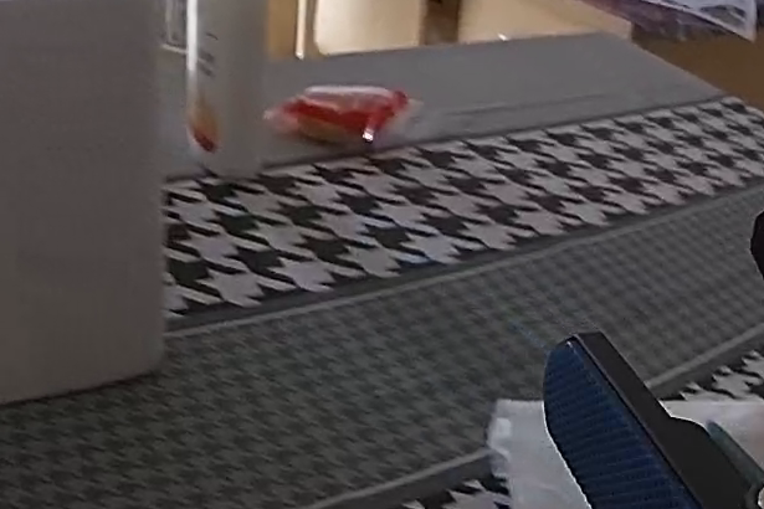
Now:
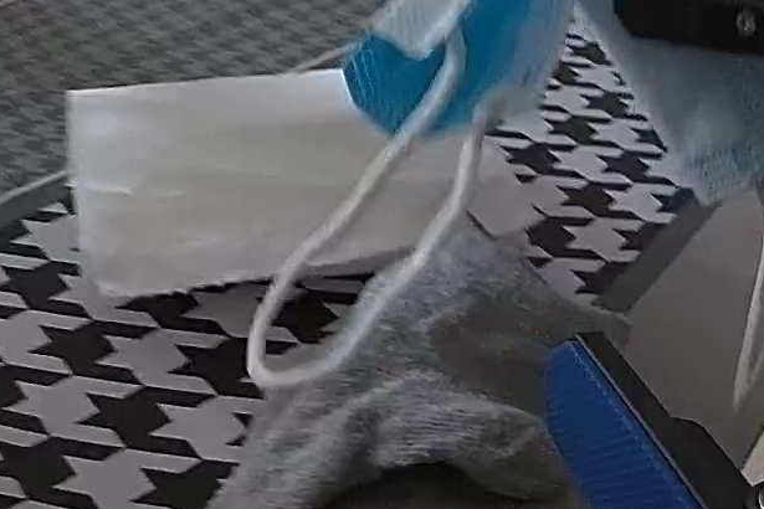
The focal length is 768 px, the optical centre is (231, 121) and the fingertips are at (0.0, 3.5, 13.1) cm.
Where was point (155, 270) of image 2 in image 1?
out of view
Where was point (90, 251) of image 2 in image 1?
out of view
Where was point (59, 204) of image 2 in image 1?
[477, 481]
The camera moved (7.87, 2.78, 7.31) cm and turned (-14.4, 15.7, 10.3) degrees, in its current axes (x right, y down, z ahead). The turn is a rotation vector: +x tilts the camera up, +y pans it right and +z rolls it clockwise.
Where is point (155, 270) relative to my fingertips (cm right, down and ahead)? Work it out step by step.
Match in image 1: out of view, so can't triangulate
Estimated depth ≈ 16.9 cm
Right of the camera = (x − centre x) × depth / focal length = (155 − 231) × 16.9 / 768 = -1.7 cm
Down from the camera = (y − centre y) × depth / focal length = (270 − 121) × 16.9 / 768 = 3.3 cm
From the fingertips = (right, down, depth) − fingertips = (-1.7, 3.3, 16.9) − (0.0, 3.5, 13.1) = (-1.7, -0.2, 3.8) cm
Between the fingers? no
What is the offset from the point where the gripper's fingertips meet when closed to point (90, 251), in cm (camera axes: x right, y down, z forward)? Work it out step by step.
Match in image 1: out of view, so can't triangulate
Estimated depth ≈ 17.3 cm
Right of the camera = (x − centre x) × depth / focal length = (90 − 231) × 17.3 / 768 = -3.2 cm
Down from the camera = (y − centre y) × depth / focal length = (251 − 121) × 17.3 / 768 = 2.9 cm
From the fingertips = (right, down, depth) − fingertips = (-3.2, 2.9, 17.3) − (0.0, 3.5, 13.1) = (-3.2, -0.6, 4.2) cm
Between the fingers? no
